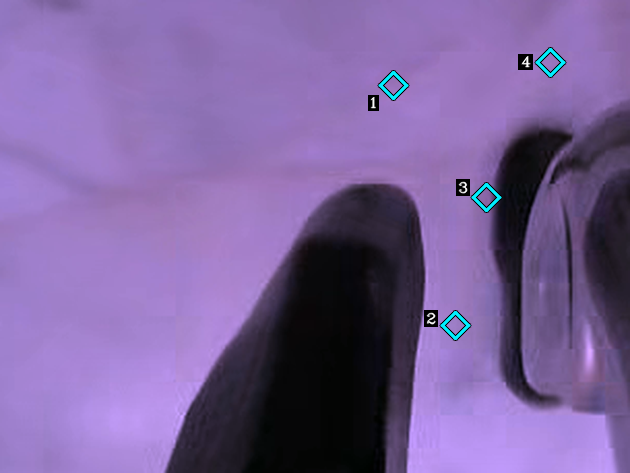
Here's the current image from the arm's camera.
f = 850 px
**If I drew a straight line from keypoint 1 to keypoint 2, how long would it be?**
18.6 cm.

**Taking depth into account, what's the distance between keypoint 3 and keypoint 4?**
11.0 cm.

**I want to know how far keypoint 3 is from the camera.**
62.3 cm.

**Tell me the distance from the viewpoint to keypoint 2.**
64.0 cm.

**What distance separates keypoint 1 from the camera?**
62.8 cm.

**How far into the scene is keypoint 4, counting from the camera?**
59.9 cm.

